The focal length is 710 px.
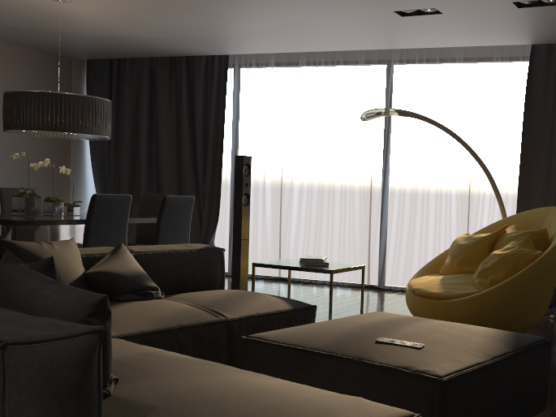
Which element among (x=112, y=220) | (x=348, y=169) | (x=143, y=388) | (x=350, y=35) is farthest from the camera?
(x=348, y=169)

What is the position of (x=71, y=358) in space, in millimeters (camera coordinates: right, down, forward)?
(-485, 360, 1779)

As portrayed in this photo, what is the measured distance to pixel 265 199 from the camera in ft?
27.3

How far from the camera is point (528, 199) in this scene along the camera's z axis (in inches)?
260

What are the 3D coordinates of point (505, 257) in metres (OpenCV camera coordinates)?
(1.54, 0.33, 4.70)

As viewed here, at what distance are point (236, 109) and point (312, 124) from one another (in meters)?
0.98

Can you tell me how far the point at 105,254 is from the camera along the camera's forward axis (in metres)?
4.10

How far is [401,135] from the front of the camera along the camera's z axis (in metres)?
7.60

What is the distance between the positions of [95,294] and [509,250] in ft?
11.2

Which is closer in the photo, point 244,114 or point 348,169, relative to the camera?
point 348,169

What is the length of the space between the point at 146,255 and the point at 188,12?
275cm

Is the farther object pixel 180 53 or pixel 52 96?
pixel 180 53

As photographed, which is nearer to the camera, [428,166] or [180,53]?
[428,166]

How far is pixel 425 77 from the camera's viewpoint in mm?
7486

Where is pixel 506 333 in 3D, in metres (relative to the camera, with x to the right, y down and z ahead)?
(1.07, 0.59, 3.23)

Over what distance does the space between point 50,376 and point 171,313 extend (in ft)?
5.98

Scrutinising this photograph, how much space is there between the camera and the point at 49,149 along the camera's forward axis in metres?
8.83

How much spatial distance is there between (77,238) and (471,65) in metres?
4.15

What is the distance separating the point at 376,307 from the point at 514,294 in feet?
7.04

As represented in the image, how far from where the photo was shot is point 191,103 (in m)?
8.66

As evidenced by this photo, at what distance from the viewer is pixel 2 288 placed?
7.50 feet

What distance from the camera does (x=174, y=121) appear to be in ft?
28.8

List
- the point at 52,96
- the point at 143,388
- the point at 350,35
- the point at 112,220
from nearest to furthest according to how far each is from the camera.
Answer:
1. the point at 143,388
2. the point at 112,220
3. the point at 52,96
4. the point at 350,35
